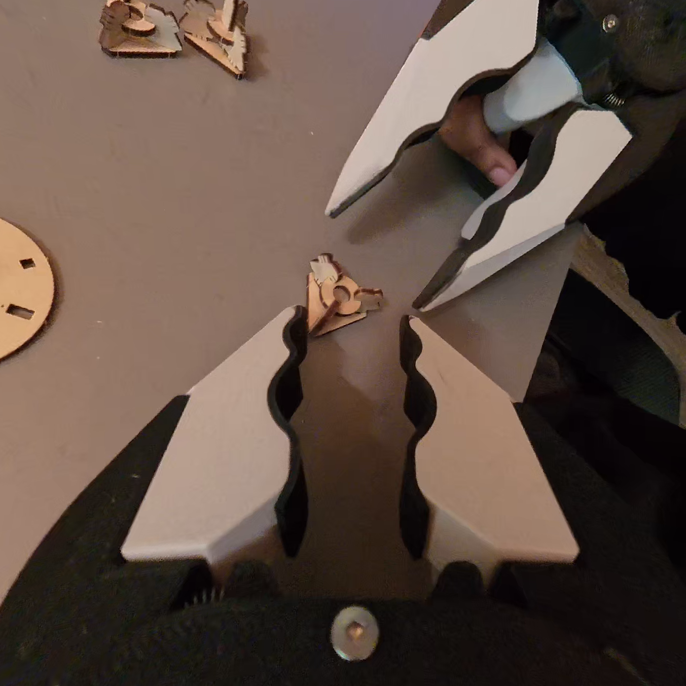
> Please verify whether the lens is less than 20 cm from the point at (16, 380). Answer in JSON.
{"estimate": true}
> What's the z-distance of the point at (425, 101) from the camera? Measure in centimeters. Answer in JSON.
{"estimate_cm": 14.1}
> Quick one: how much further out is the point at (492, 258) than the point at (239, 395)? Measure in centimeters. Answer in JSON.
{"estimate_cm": 5.9}
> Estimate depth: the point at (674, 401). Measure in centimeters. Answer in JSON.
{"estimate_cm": 36.5}
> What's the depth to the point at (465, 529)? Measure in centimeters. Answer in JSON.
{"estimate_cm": 6.5}
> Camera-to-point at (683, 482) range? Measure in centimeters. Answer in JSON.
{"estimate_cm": 18.1}
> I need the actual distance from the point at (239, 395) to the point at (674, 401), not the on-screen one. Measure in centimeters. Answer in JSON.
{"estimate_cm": 43.1}
